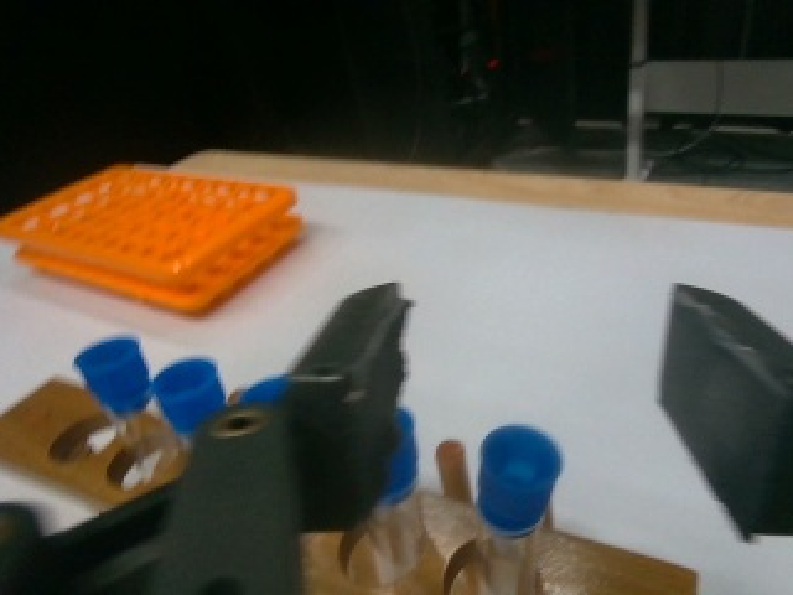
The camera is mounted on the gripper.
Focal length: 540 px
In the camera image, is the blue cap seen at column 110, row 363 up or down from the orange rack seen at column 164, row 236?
Down
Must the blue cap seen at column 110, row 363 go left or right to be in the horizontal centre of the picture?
Right
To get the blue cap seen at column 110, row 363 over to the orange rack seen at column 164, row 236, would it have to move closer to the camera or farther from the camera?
Farther
